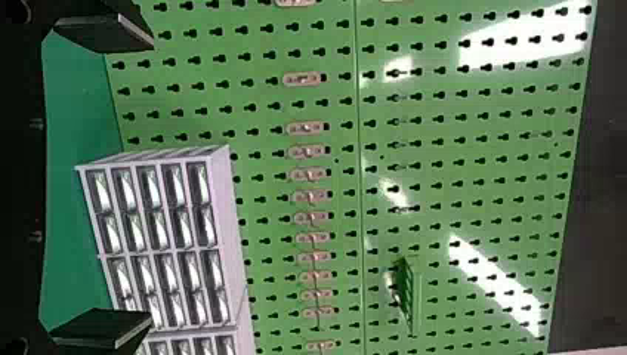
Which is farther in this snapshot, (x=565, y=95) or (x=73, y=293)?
(x=565, y=95)

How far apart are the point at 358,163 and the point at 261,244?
28.7 cm

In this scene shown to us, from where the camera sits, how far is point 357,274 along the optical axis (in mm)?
767

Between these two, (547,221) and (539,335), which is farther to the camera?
(539,335)

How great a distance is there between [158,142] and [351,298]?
56.6cm

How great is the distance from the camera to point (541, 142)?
0.71 meters

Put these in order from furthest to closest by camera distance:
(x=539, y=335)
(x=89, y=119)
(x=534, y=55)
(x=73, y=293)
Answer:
(x=539, y=335) > (x=534, y=55) > (x=89, y=119) > (x=73, y=293)

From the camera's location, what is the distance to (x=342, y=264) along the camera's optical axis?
753mm

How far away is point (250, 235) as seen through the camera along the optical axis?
0.72 m

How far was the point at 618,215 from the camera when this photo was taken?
0.84 metres

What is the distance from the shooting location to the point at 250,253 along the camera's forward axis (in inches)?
28.95

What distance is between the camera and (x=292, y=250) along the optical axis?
2.423 feet

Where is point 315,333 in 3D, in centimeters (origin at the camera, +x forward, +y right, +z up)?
(79.7, 0.9, -38.4)

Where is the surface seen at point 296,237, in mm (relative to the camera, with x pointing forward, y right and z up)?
(729, -36, -131)

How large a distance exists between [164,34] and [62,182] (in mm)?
340

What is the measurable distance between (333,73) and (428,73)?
19.6 centimetres

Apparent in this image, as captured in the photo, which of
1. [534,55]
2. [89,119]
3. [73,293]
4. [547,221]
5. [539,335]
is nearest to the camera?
[73,293]

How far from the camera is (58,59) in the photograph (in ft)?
1.63

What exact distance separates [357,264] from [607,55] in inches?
29.33

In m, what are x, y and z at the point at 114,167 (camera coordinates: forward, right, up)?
(0.525, -0.327, 0.020)

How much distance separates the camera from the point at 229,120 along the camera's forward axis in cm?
65.9

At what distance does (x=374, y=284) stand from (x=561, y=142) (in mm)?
531

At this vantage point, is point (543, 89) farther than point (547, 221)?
No
